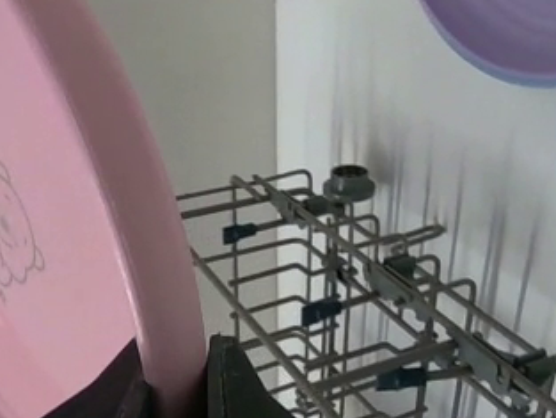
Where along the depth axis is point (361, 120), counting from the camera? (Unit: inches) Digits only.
19.8

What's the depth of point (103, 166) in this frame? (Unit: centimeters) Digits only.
10.1

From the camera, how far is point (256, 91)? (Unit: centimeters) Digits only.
61.6

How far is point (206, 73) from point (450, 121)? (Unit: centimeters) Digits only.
23.9

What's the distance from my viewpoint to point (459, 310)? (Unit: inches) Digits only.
17.4

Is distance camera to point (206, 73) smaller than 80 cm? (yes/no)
yes

